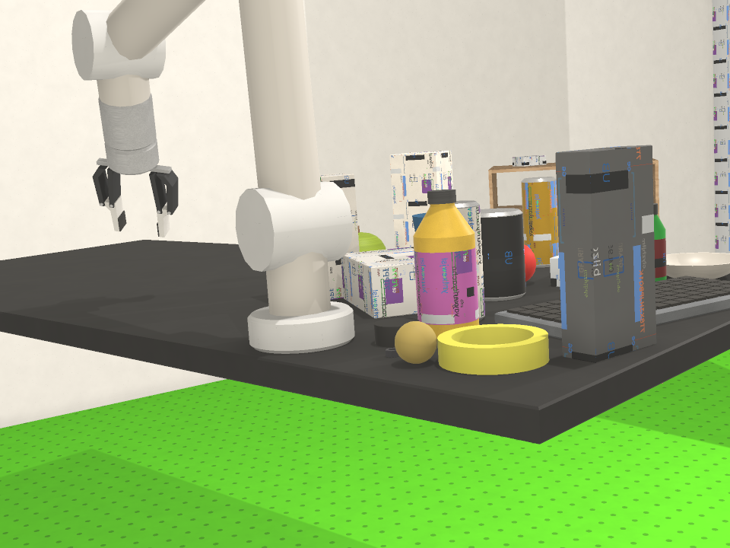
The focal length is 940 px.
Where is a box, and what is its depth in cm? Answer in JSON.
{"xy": [606, 251], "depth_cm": 83.8}
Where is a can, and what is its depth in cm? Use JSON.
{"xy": [541, 218], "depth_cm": 140.9}
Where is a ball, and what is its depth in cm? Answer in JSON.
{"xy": [415, 342], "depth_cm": 86.2}
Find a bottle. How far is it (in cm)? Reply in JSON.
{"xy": [445, 266], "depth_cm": 96.7}
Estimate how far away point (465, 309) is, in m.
0.98
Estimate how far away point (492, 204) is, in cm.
315.5
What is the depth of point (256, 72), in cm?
95.0
